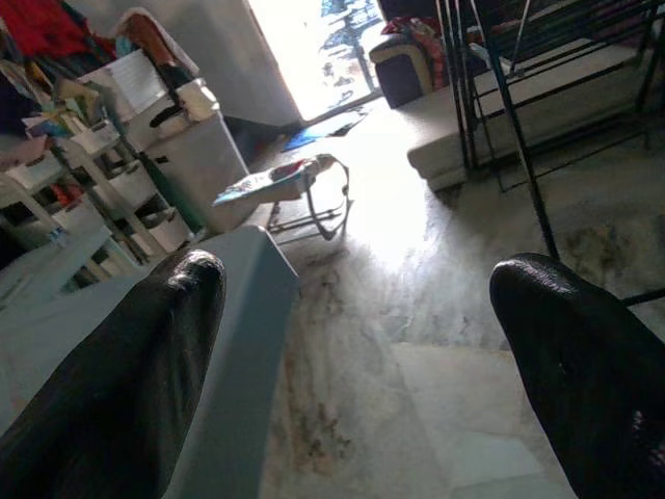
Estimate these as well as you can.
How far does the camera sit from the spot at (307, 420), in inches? Roughly 40.2 inches.
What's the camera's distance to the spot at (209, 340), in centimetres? It's about 9.2 centimetres away.
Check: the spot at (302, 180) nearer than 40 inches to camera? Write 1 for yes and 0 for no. 0
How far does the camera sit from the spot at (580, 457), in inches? That's 2.8 inches.
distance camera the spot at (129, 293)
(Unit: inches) It's about 3.0 inches away.
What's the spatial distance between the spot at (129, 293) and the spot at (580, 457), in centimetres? About 8.3 centimetres.
